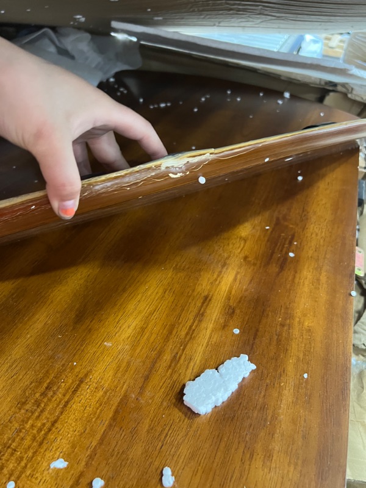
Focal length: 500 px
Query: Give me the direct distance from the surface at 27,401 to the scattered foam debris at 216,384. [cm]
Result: 13.2
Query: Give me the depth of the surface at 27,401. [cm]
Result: 34.4
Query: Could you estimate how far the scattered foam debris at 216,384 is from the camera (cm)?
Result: 35.9
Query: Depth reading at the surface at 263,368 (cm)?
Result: 37.7
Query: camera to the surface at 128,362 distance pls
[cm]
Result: 37.0
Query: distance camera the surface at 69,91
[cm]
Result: 37.8
